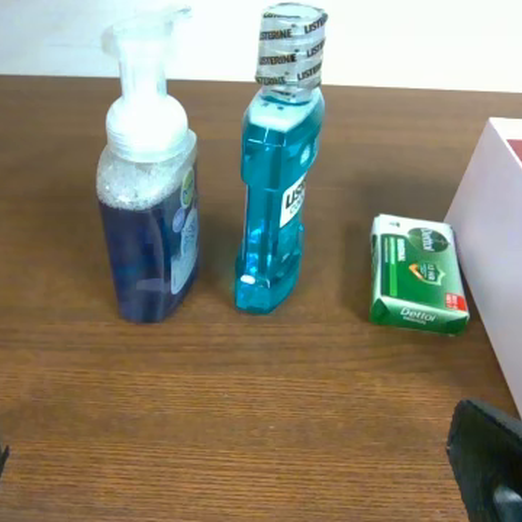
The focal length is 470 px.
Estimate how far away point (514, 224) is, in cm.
27.4
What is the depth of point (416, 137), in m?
0.488
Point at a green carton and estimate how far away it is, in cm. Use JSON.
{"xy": [418, 292], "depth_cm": 29.0}
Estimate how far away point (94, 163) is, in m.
0.439
